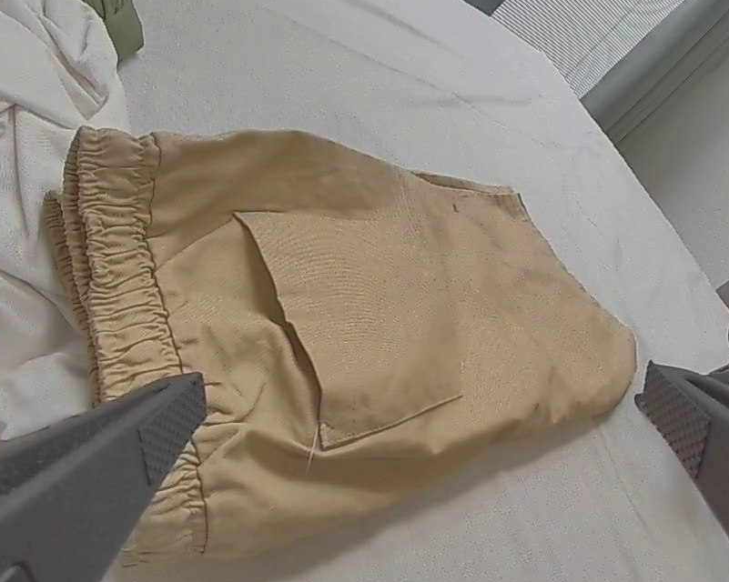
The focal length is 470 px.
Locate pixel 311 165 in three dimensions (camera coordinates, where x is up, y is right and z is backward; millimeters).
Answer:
(72, -31, -266)

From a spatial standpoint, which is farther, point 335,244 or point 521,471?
point 521,471

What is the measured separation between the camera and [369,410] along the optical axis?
0.686 ft

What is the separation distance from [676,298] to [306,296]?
75.1 cm

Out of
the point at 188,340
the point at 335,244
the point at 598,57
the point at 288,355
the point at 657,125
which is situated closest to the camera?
the point at 188,340

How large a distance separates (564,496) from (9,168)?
0.387 m

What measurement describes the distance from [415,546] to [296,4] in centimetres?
52.3

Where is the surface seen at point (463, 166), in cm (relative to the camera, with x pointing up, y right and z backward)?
(13.7, 11.2, -50.8)

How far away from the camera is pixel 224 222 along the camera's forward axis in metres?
0.220

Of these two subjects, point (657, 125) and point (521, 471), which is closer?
point (521, 471)

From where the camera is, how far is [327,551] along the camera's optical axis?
0.224 m

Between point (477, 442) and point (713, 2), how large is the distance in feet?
6.063

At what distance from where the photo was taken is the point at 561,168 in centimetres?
73.2

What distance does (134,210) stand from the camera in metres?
0.174

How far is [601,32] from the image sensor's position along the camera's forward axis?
1.396 metres

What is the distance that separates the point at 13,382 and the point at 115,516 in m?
0.119

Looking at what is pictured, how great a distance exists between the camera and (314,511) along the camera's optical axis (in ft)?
0.616

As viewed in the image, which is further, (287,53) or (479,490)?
(287,53)

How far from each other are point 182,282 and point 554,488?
292 millimetres

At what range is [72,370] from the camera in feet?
0.564

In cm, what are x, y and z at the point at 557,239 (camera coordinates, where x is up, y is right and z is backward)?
(5.6, 24.0, -55.8)

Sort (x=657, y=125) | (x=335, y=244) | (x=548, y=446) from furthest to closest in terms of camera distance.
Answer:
(x=657, y=125) > (x=548, y=446) > (x=335, y=244)

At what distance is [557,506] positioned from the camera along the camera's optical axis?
322mm
